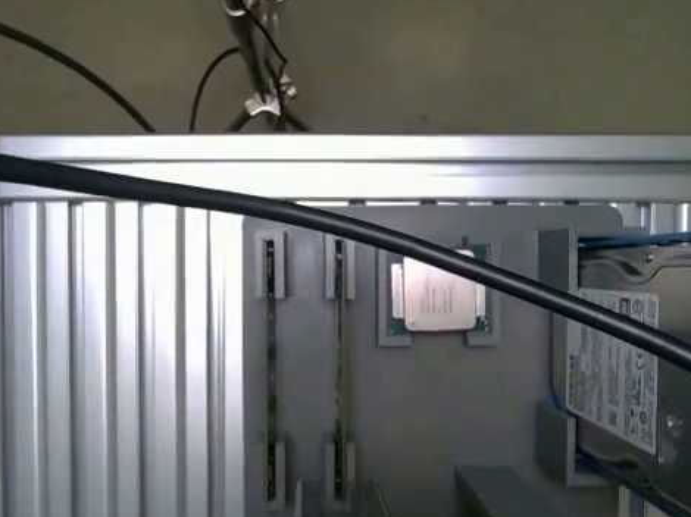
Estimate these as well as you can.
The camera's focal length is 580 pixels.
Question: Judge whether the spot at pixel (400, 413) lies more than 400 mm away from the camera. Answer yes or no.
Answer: No.

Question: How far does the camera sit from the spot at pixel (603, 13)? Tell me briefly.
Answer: About 1215 mm from the camera.

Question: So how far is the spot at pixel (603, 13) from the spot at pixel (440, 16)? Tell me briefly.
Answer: Around 326 mm, point to point.

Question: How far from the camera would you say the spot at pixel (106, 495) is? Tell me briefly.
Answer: About 312 mm.

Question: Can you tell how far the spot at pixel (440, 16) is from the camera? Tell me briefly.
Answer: Somewhere near 1192 mm.

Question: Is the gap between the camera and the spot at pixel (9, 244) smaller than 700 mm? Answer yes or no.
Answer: Yes.

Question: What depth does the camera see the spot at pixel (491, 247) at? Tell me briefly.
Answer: 314 mm, roughly.

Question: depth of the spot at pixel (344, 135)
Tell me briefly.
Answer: Somewhere near 328 mm.

